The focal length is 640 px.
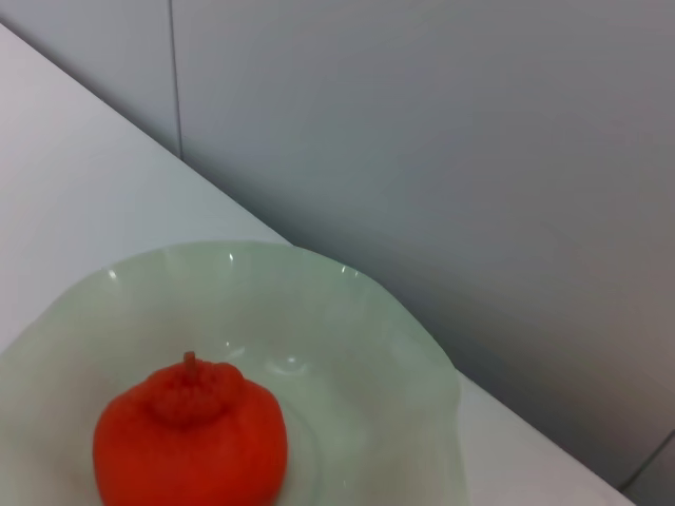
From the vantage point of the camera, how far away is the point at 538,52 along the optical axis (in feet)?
0.936

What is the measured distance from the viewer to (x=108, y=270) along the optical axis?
13.33 inches

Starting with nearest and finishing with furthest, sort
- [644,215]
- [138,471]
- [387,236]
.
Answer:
[138,471] < [644,215] < [387,236]

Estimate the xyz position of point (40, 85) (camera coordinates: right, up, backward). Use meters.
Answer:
(-0.262, 0.146, -0.555)

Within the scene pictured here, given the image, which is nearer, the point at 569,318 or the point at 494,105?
the point at 494,105

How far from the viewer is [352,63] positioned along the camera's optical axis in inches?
14.02

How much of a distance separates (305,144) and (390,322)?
0.464 ft

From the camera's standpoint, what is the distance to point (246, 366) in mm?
365

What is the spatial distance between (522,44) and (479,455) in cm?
21.1

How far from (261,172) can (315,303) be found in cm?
14.1

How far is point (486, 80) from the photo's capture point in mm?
308

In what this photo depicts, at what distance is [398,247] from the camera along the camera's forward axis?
411mm

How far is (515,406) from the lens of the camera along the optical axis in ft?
1.428

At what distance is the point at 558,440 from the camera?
0.428 m

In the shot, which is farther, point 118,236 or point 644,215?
point 118,236

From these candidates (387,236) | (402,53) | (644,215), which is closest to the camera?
(644,215)

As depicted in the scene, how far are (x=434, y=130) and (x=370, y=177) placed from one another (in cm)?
6.2

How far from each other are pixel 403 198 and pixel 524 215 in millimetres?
77

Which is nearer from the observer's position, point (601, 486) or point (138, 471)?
point (138, 471)

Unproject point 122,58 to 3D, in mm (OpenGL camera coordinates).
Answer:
(-176, 156, -513)

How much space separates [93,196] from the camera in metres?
0.462

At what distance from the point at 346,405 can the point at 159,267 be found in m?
0.126

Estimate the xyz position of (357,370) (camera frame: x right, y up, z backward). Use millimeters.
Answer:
(7, -63, -348)
